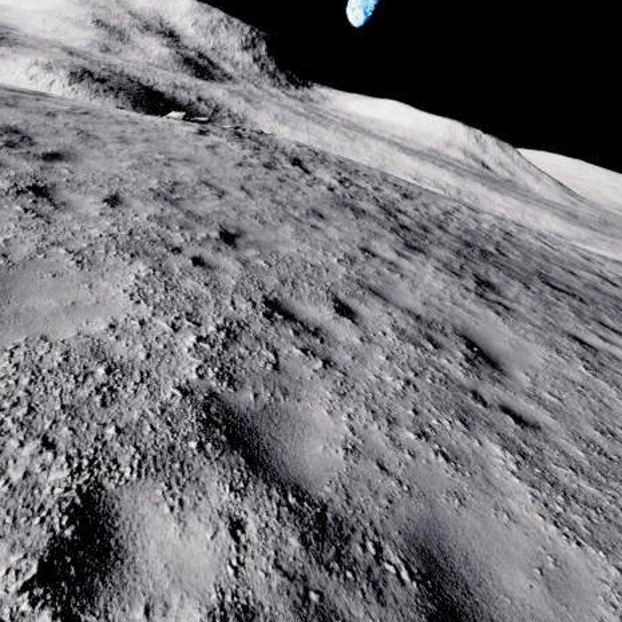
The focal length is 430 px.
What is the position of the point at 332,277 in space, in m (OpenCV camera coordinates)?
(0.33, -0.55, 6.70)

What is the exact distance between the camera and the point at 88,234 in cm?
528

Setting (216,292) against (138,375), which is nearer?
(138,375)

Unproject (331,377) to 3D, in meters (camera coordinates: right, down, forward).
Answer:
(0.19, 0.61, 4.12)

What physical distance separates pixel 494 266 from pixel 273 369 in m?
9.14

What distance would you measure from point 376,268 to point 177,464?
230 inches

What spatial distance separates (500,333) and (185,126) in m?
16.4

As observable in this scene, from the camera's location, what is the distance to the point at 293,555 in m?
2.41

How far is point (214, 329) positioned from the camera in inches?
165

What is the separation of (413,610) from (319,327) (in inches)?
118

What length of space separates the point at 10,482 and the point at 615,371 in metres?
7.88

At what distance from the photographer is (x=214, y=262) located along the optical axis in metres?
5.73

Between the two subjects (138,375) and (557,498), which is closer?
(138,375)

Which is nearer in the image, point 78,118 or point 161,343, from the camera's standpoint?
point 161,343

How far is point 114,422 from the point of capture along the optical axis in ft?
9.24

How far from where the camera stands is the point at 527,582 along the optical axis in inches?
110

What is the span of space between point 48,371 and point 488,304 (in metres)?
7.23

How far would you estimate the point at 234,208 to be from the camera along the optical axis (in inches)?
337

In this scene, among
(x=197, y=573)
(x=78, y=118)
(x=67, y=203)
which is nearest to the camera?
(x=197, y=573)

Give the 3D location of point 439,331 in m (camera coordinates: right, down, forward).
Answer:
(1.80, 0.26, 6.12)

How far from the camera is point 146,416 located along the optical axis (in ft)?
9.65

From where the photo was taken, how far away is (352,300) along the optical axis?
6118mm

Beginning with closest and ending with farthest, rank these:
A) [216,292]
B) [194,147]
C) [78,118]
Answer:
1. [216,292]
2. [78,118]
3. [194,147]
